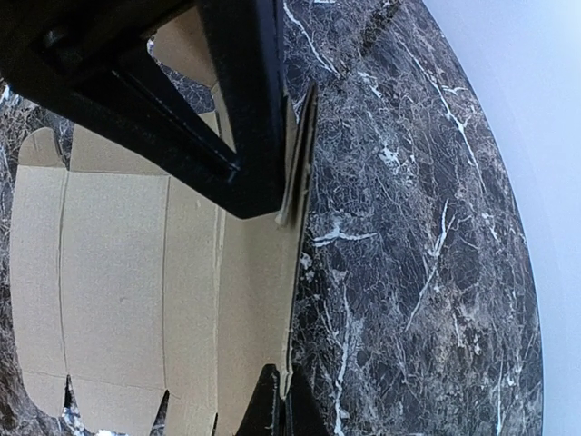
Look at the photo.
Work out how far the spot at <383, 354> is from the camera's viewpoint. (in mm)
278 mm

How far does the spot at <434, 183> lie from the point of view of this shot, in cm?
34.8 cm

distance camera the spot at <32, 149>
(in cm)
22.7 cm

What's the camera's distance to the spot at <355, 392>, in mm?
262 mm

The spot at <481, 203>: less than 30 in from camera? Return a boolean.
true

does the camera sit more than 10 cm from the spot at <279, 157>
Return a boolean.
false

